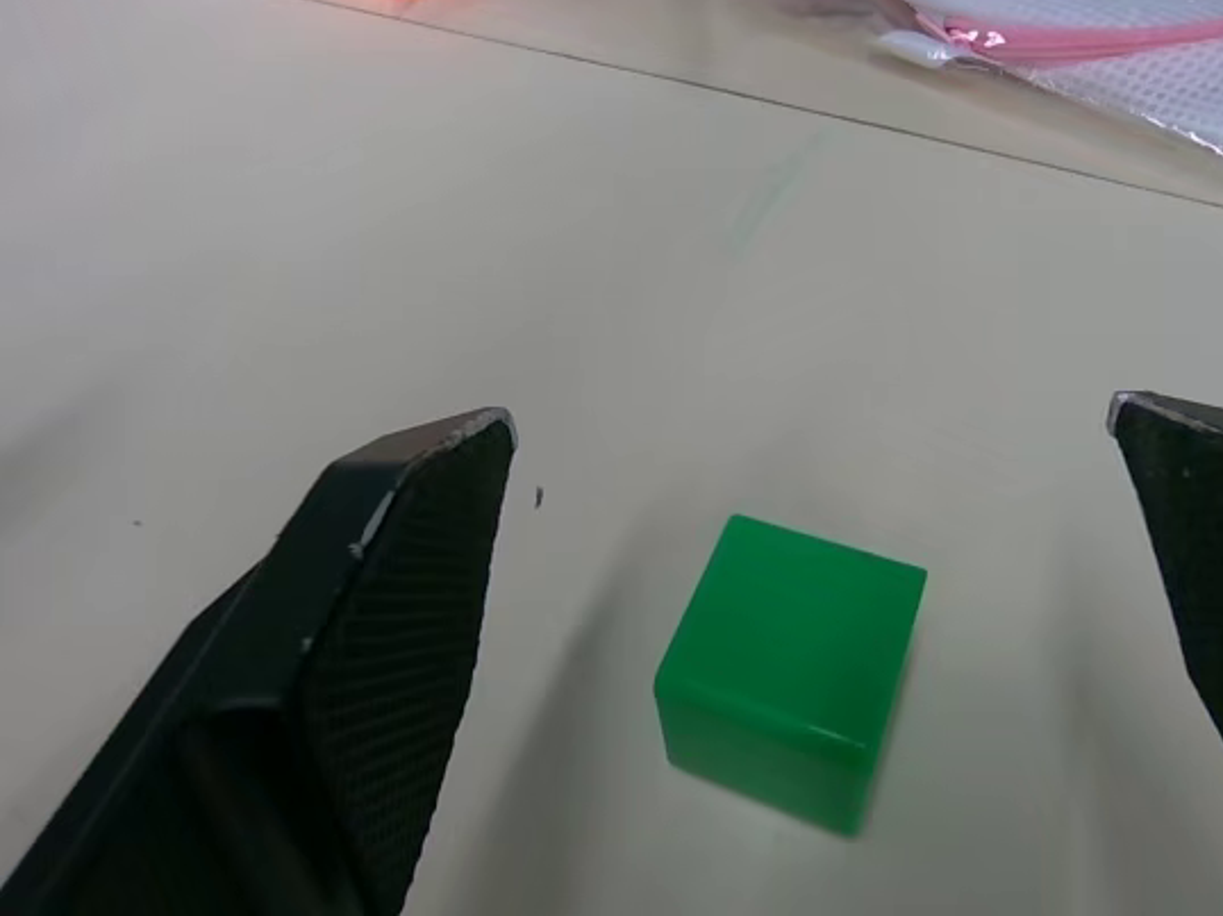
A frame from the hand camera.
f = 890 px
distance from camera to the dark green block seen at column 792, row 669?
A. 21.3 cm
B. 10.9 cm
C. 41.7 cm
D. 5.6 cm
B
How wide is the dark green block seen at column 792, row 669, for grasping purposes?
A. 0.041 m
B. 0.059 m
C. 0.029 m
C
